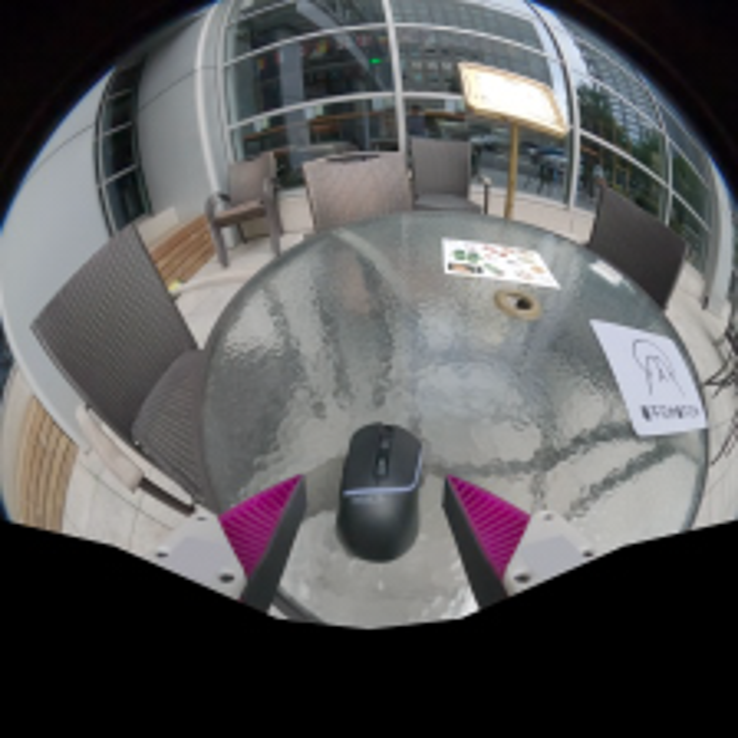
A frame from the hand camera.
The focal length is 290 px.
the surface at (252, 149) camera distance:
2.343 m
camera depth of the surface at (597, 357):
0.300 m
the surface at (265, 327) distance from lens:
0.389 m
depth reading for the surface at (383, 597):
0.162 m
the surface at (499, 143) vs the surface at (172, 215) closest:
The surface at (499, 143)
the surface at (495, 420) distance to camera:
0.262 m
